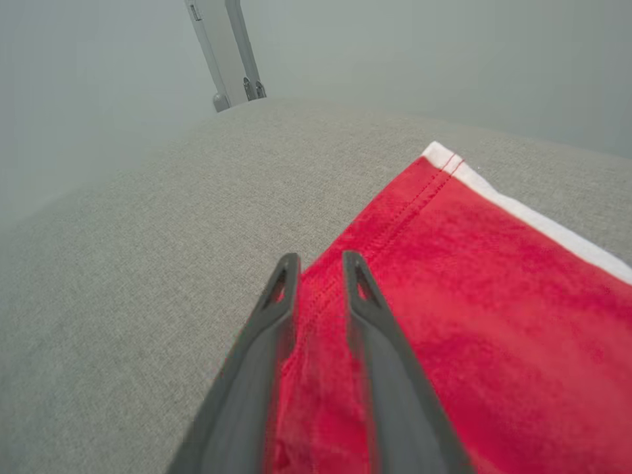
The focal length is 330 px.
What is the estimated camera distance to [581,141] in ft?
1.539

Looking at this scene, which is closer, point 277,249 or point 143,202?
point 277,249

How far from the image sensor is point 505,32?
1.517ft

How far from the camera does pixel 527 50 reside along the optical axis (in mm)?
456

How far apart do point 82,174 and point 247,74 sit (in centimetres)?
48.3

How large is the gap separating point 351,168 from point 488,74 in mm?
392

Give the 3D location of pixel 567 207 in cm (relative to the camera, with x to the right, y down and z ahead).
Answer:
(15.5, -1.8, 19.9)

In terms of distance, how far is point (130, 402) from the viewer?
160 millimetres

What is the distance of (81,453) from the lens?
5.84 inches

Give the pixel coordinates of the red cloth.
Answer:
(480, 297)

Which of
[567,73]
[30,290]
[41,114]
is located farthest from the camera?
[41,114]

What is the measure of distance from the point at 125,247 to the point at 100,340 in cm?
9.1

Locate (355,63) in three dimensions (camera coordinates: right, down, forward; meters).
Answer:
(0.079, -0.354, 0.659)

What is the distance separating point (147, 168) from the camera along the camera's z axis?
0.365 meters

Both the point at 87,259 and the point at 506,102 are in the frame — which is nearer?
the point at 87,259

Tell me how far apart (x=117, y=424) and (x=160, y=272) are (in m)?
0.100

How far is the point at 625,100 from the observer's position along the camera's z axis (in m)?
0.412

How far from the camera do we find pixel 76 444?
15.2cm
